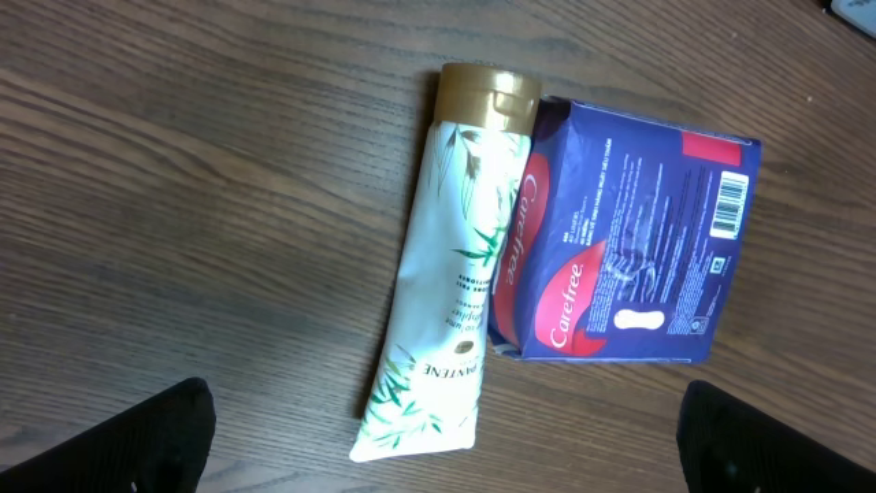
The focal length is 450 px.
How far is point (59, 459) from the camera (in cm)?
6.1
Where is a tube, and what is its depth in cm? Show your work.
Location: (420, 411)
Endpoints: (410, 454), (502, 70)
Span in pixels = √((502 − 410)² + (454 − 70)²) = 395 px
Actual span ≈ 20.1 cm
Depth = focal length × actual span ÷ span in pixels = 450 × 20.1 ÷ 395 = 22.9 cm
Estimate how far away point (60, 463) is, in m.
0.06
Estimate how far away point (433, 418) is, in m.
0.23
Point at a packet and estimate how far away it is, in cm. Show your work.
Location: (616, 269)
Endpoints: (596, 361), (649, 120)
Span in pixels = √((649 − 596)² + (361 − 120)²) = 247 px
Actual span ≈ 11.7 cm
Depth = focal length × actual span ÷ span in pixels = 450 × 11.7 ÷ 247 = 21.3 cm
